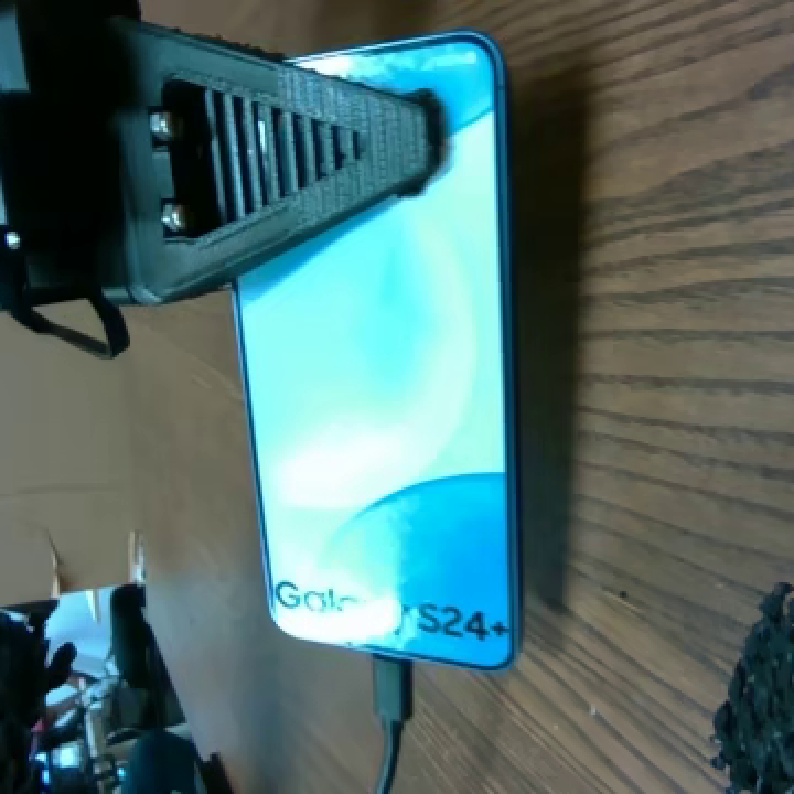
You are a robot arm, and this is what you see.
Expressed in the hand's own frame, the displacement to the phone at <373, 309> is 1 centimetre left, 2 centimetres up and 10 centimetres forward.
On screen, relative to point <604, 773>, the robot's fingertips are higher.
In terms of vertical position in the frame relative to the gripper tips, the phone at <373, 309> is further up.
